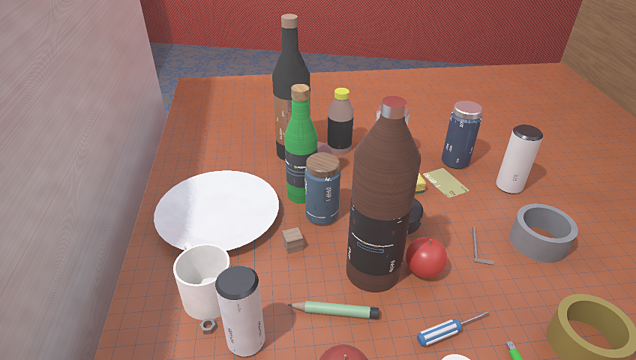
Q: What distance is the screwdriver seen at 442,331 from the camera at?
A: 24.5in
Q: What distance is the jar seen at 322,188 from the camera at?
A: 29.8in
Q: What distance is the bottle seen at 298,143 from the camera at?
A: 30.6in
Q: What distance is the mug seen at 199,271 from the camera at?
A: 27.4in
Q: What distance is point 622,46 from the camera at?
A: 45.9in
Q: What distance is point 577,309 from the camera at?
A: 25.3in
